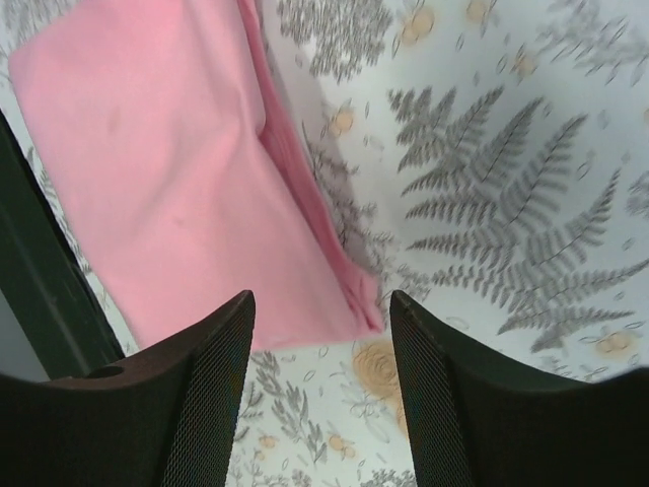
distance camera the point at (x=543, y=84)
Measure in millimetres.
176mm.
Give me the depth of the point at (x=186, y=98). Measure in millimetres.
218mm.
If I'm looking through this camera, how far away is the point at (x=480, y=399)? Measure in millimetres.
63mm.
What's the 3D distance the point at (x=186, y=98) to the point at (x=226, y=440)? Measure in millimetres.
180mm.
How distant is the point at (x=326, y=31) from the point at (x=543, y=84)? Measure in millimetres.
109mm.
camera to the point at (x=225, y=215) distance pls
Measure in millimetres.
215mm.
